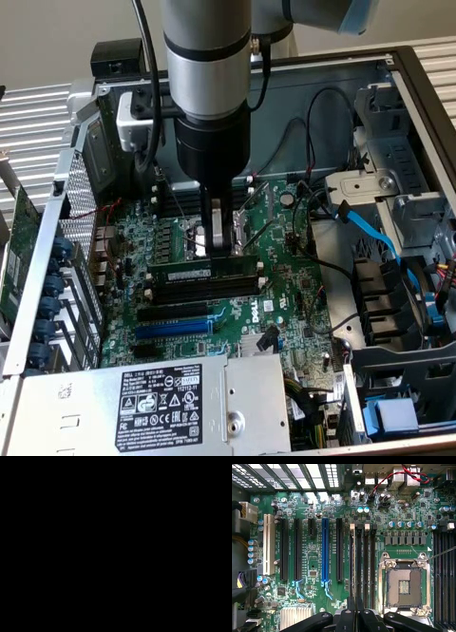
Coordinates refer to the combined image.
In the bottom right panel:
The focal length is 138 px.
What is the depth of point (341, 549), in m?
0.203
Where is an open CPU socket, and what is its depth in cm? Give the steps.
Location: (405, 586)
Edges: (378, 585), (429, 585)
Apparent size = 429 - 378 = 51 px
True size ≈ 7.7 cm
Distance = focal length * true size / apparent size = 138 * 7.7 / 51 = 20.8 cm
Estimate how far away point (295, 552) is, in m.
0.203
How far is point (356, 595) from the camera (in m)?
0.202
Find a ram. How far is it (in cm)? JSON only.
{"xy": [353, 561], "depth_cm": 20.3}
